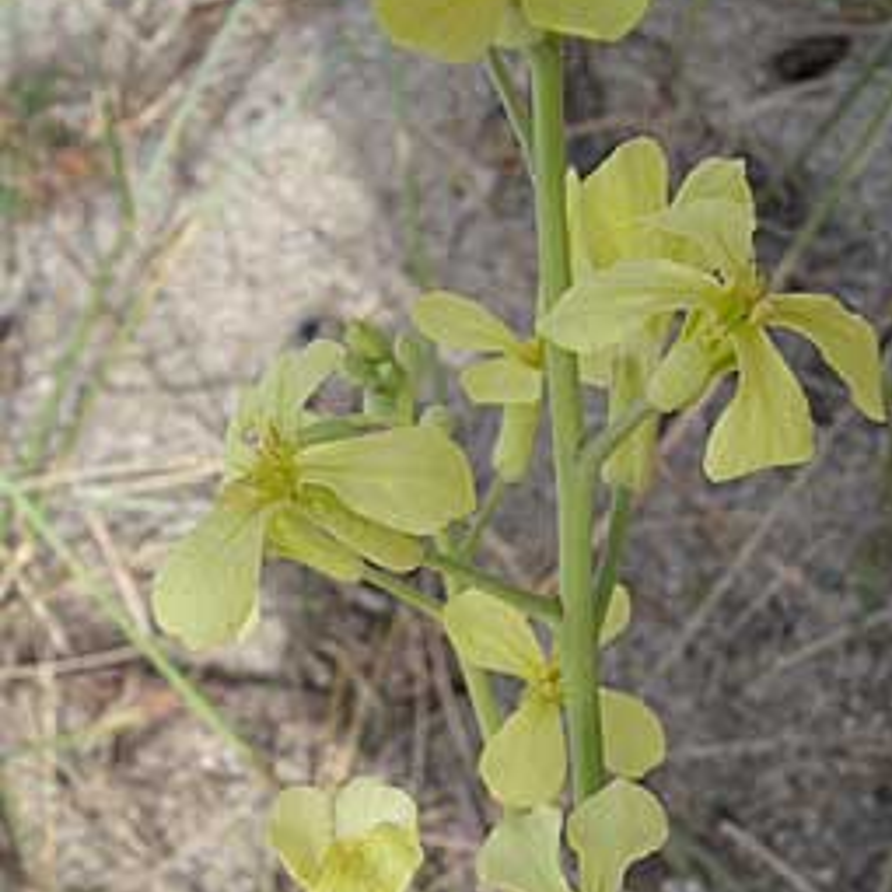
The overall length of the yellow mustard flower at <603, 246> works out to 2.6 centimeters.
A straight line from the slender green branch at <498, 585> to the yellow mustard flower at <603, 246> would be 2.7 centimeters long.
